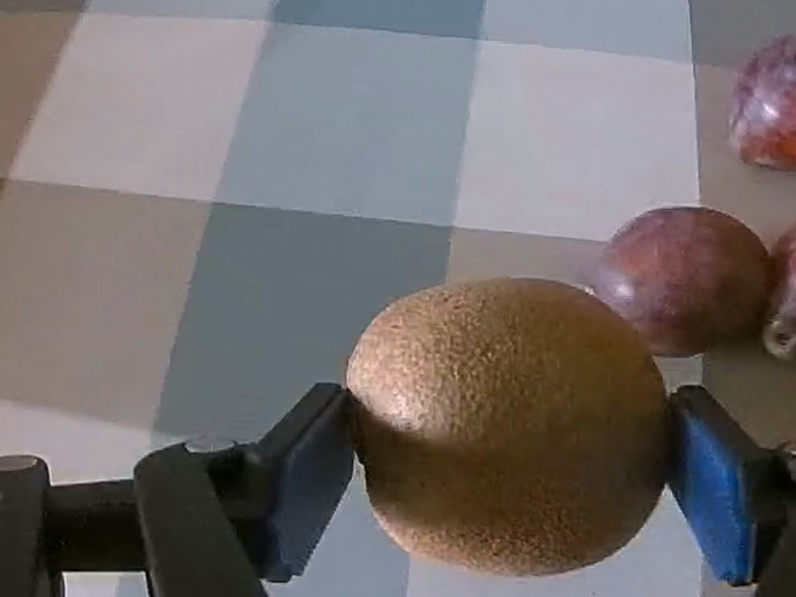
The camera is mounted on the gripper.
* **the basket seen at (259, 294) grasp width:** not in view
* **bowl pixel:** no bowl visible
